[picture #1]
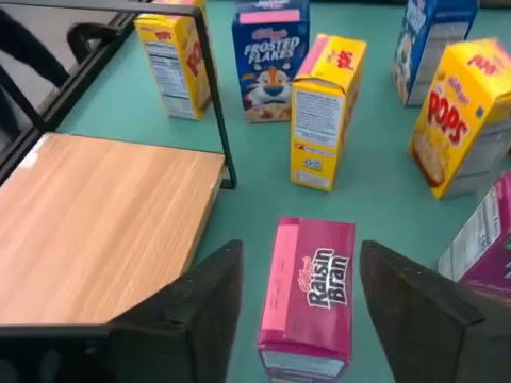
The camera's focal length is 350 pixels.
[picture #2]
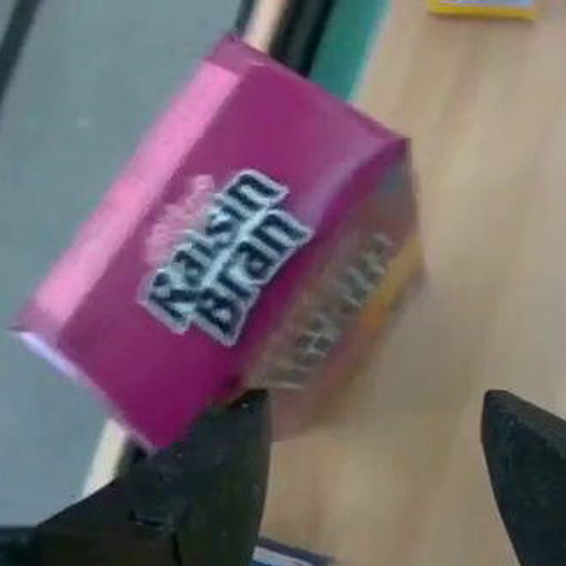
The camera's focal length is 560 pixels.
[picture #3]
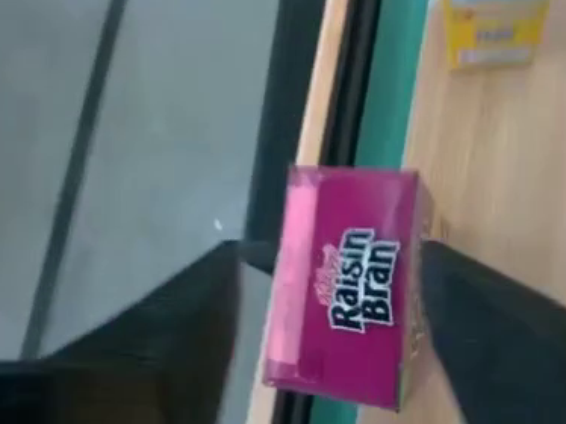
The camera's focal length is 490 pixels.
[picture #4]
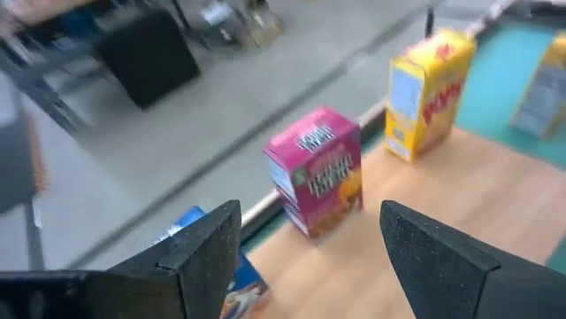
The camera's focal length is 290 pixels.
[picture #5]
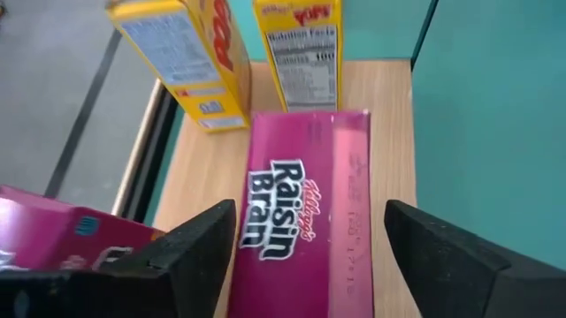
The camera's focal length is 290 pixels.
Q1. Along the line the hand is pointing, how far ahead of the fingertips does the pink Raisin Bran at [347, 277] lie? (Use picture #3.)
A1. 31mm

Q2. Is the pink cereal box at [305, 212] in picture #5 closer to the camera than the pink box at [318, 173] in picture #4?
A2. yes

